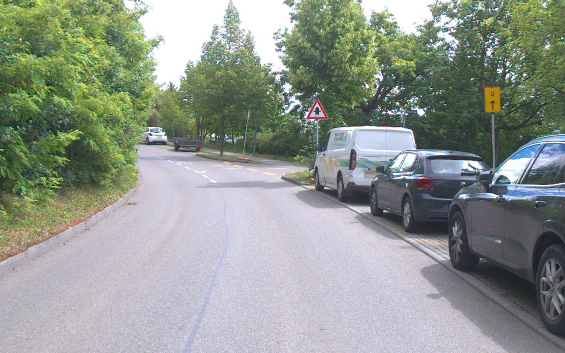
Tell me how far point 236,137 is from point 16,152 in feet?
170

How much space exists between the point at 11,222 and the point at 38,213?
935 millimetres

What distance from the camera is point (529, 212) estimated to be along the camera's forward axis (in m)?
6.15

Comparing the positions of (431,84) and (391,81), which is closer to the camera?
(391,81)

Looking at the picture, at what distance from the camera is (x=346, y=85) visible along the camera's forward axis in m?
26.3

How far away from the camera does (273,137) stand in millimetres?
46764

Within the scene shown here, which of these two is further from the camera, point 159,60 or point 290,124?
point 290,124

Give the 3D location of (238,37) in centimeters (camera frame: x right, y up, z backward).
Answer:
(-280, 855, -4235)

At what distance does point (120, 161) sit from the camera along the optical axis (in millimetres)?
16097

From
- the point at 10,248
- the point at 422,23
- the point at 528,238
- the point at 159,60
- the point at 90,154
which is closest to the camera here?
the point at 528,238

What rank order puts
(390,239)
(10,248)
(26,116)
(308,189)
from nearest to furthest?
(10,248), (26,116), (390,239), (308,189)

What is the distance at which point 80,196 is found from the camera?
563 inches

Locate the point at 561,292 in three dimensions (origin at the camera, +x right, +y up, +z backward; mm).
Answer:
(2370, -939, -5494)

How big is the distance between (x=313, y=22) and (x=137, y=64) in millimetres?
7196

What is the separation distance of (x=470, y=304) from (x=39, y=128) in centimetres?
812

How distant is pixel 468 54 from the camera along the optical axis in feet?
137

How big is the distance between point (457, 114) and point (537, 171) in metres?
38.0

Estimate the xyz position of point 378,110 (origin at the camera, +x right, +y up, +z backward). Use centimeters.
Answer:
(674, 439, -4564)

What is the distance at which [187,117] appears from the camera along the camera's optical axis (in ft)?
210

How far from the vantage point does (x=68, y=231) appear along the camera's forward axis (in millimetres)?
11016

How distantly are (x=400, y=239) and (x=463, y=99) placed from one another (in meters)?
33.0

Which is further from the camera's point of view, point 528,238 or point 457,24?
point 457,24

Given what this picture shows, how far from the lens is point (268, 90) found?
43174mm
